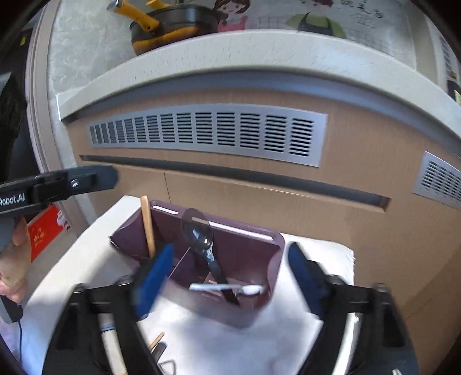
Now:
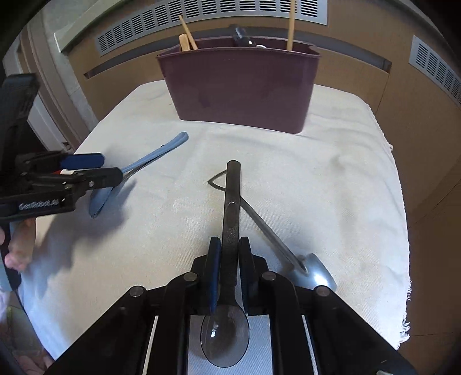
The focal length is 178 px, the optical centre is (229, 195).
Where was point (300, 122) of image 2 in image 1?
[247, 325]
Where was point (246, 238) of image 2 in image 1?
out of view
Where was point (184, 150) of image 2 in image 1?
[143, 327]
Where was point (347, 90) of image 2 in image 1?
[330, 237]
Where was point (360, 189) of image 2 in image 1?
out of view
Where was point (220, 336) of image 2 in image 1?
out of view
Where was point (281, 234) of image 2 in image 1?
out of view
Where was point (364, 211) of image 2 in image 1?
out of view
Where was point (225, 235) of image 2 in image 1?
out of view
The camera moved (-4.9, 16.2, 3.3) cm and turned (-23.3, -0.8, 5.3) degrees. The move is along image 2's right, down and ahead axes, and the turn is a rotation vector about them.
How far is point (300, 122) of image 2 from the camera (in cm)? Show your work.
Same point in image 1: (247, 325)
Lens distortion: too large to triangulate
Estimated depth ≈ 18.8 cm
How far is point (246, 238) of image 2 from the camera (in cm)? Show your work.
Same point in image 1: out of view, so can't triangulate
Estimated depth ≈ 12.0 cm
